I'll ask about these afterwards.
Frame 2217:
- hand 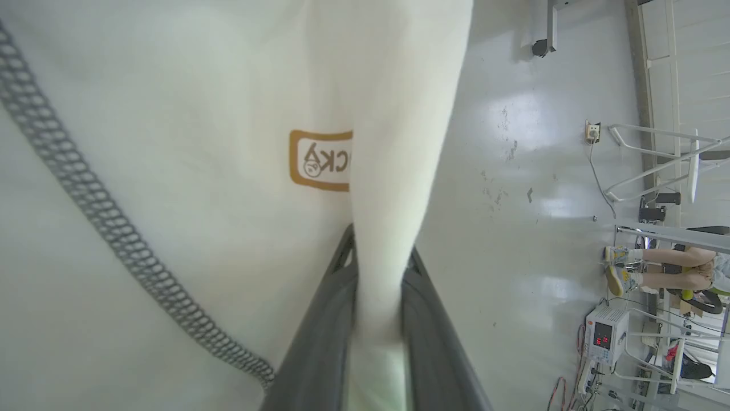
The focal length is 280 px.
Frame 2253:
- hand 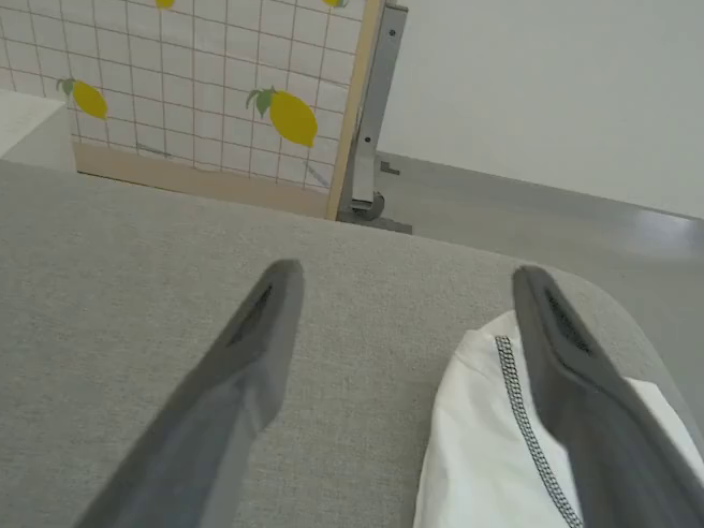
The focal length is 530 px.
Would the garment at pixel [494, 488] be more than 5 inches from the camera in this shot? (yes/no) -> Yes
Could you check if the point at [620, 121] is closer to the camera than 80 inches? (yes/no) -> Yes
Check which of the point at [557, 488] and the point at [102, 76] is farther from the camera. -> The point at [102, 76]
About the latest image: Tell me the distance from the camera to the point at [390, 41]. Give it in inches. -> About 35.7 inches
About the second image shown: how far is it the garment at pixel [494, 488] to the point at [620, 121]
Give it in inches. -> About 37.2 inches
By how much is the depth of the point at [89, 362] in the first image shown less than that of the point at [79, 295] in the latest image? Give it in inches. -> 9.1 inches
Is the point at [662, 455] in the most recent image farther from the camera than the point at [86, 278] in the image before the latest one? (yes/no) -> No
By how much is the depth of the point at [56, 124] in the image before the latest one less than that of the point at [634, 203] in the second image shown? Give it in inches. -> 40.2 inches
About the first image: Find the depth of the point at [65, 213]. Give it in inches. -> About 3.3 inches
